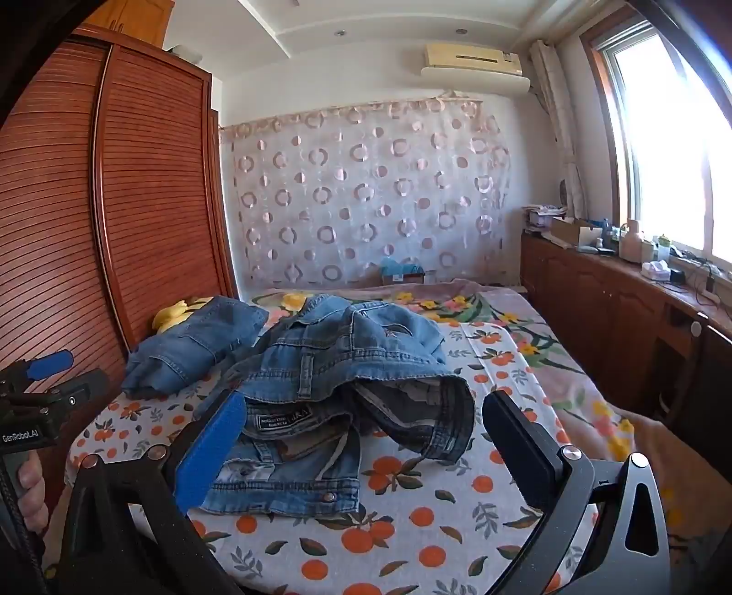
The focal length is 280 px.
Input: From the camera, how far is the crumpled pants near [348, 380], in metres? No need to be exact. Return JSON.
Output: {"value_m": 0.21}
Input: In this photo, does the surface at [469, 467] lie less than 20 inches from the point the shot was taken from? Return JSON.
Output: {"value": true}
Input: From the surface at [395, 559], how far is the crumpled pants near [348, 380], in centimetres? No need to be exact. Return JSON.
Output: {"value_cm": 14}
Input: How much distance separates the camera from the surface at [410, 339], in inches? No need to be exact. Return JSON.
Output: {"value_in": 10}
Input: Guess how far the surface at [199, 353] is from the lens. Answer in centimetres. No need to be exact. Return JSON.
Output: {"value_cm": 37}
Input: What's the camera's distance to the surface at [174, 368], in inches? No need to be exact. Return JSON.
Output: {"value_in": 13}
